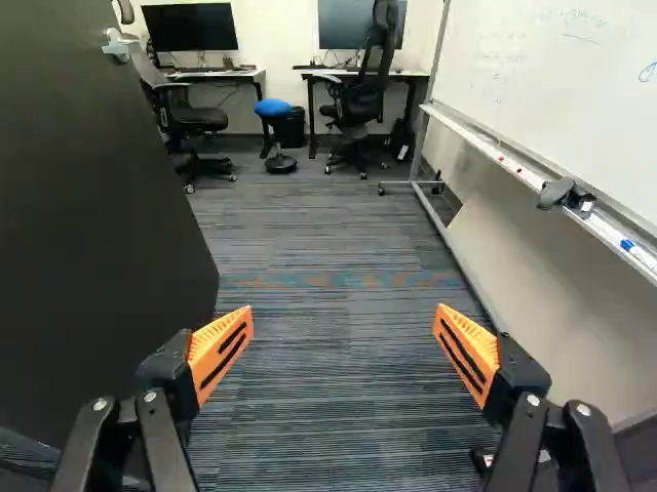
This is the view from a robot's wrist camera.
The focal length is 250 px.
[INFO] depth at the spot at pixel (477, 50): 1.12 m
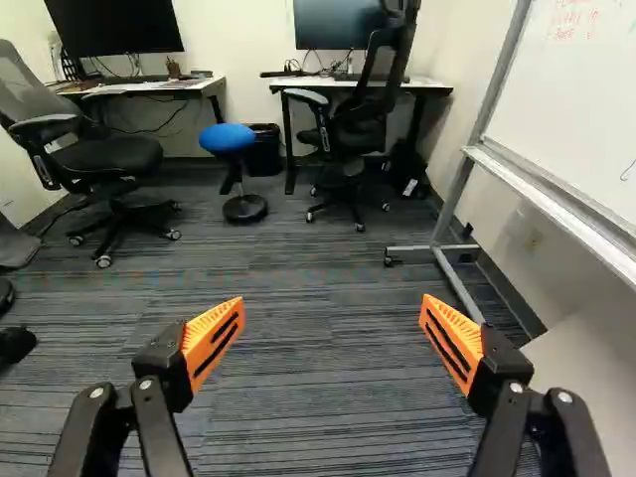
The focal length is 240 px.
[INFO] depth at the spot at pixel (486, 164): 0.83 m
